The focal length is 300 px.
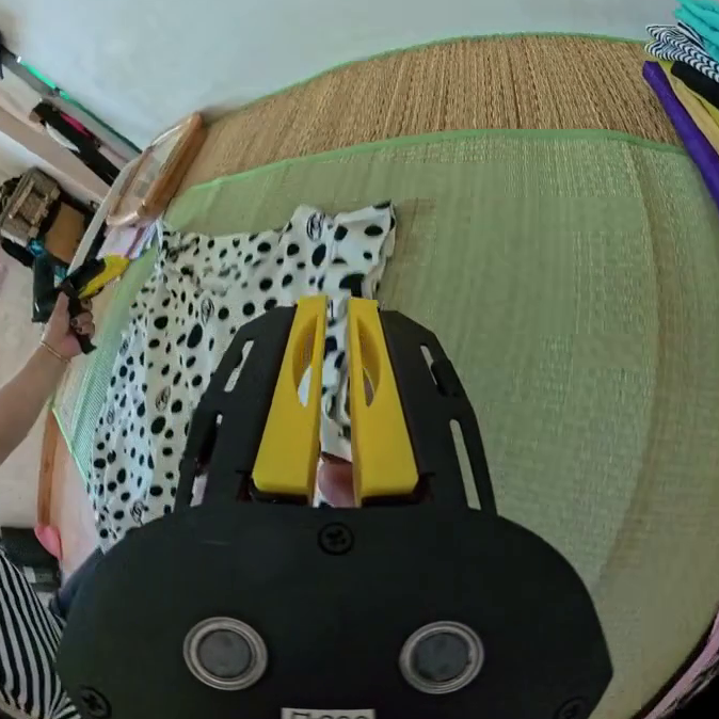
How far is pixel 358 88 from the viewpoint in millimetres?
364

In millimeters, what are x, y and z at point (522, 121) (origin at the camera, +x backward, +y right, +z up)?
(-241, 198, 263)

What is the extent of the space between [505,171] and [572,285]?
139mm

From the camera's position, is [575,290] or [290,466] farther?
[575,290]

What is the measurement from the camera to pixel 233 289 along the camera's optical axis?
0.37 m

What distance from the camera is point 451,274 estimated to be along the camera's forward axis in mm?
258

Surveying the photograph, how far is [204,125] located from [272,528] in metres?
0.96

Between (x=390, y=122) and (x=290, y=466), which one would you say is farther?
(x=390, y=122)

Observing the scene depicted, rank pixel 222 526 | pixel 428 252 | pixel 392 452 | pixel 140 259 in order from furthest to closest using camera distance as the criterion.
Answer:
pixel 140 259 > pixel 428 252 > pixel 392 452 > pixel 222 526

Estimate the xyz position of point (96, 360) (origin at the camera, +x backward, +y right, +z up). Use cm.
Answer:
(-58.7, -67.7, -3.1)

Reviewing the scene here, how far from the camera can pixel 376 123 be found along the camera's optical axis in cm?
33.2

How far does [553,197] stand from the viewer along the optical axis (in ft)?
0.73

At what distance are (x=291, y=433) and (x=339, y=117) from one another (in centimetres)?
49.5

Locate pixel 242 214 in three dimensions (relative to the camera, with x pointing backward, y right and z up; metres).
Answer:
(-0.413, -0.188, 0.227)

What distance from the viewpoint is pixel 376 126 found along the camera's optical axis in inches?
13.01

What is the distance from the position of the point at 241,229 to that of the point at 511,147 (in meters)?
0.39

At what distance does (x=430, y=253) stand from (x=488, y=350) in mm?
108

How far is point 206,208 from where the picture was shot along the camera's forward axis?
1.565 ft

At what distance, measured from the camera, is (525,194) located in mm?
234

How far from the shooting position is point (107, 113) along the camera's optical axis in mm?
554

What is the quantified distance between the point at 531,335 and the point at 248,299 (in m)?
0.32

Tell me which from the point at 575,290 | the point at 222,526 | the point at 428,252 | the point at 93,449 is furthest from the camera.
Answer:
the point at 93,449

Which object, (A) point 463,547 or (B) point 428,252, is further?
(B) point 428,252
